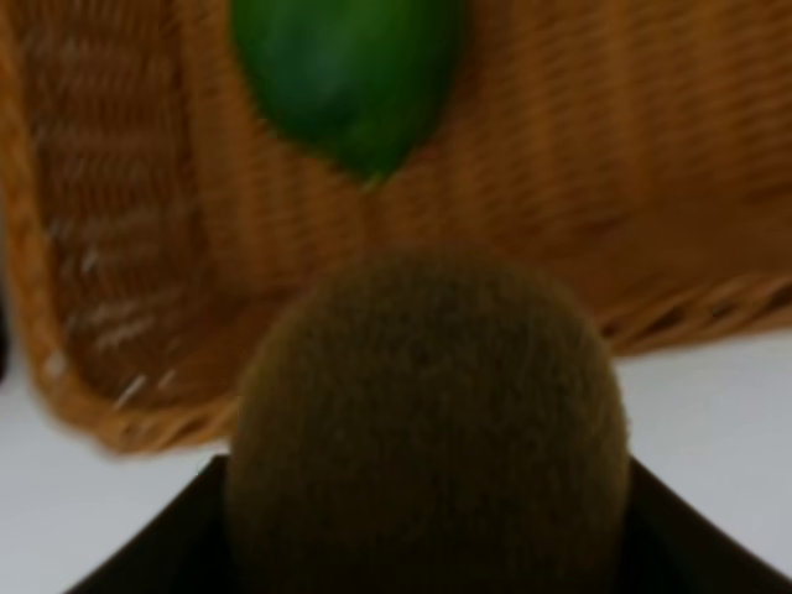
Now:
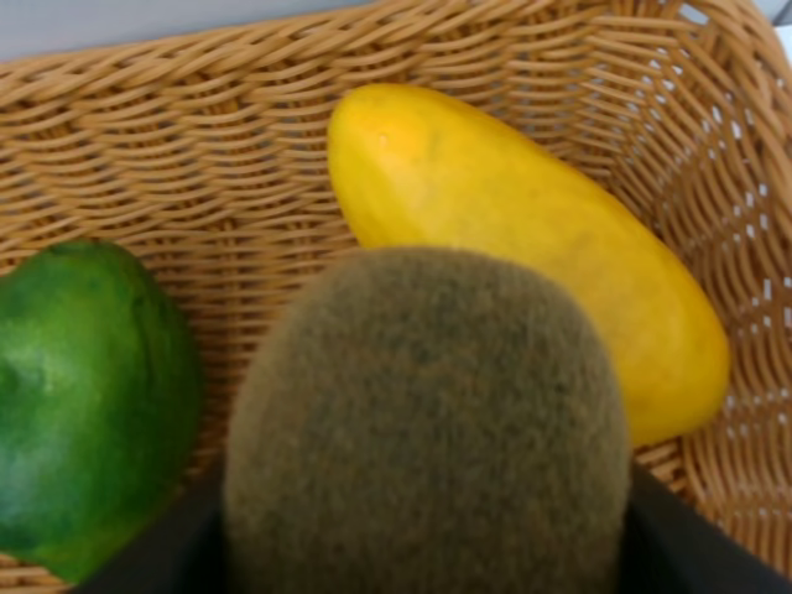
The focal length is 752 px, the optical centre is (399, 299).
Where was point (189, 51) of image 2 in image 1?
out of view
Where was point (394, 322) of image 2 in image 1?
moved
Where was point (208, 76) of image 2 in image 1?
out of view
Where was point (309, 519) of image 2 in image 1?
moved
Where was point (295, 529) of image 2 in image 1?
moved
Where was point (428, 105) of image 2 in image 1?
out of view
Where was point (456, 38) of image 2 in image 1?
out of view
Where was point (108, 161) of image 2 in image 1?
out of view
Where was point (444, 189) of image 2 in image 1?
out of view
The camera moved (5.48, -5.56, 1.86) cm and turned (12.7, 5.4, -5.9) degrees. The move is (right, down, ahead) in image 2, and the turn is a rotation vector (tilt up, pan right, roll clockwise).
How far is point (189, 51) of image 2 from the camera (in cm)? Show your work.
Match in image 1: out of view, so can't triangulate
Depth by eye ≈ 20.3 cm
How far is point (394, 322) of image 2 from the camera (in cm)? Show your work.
Match in image 1: it moved, so can't triangulate
Depth by eye ≈ 10.7 cm
